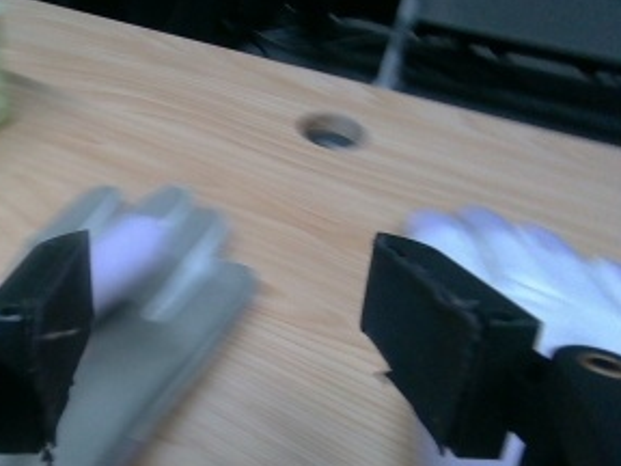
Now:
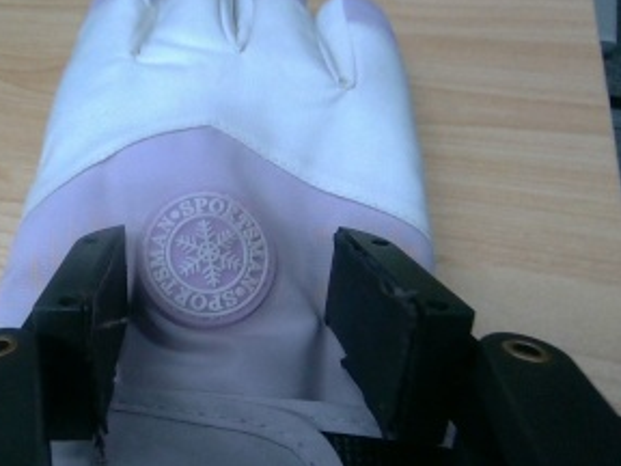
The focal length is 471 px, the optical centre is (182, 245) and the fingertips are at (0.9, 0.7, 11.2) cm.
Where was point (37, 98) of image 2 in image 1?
[346, 259]
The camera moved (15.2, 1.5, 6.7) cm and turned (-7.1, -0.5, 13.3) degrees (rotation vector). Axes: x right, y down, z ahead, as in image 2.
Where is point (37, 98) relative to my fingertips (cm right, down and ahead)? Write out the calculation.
In image 1: (346, 259)
Lens distortion: small
With the camera's turn undone = (346, 259) rotated by (7.1, 0.5, -13.3) degrees = (344, 162)
Parallax in x = 344 - 37 = 307 px
Pixels from centre = 344 - 182 = 162 px
Depth = (focal length * move right - pixels from centre * move ahead) / parallax = (471 * 15.2 - 162 * 6.7) / 307 = (7159.2 - 1085.4) / 307 = 6073.8 / 307 = 19.8 cm
Right of the camera = (x - centre x) * depth / focal length = (37 - 182) * 19.8 / 471 = -6.1 cm
Down from the camera = (y - centre y) * depth / focal length = (98 - 245) * 19.8 / 471 = -6.2 cm
From the fingertips = (right, down, depth) - fingertips = (-6.1, -6.2, 19.8) - (0.9, 0.7, 11.2) = (-7.0, -6.9, 8.6) cm
If I closed now, would that point be between the fingertips? no
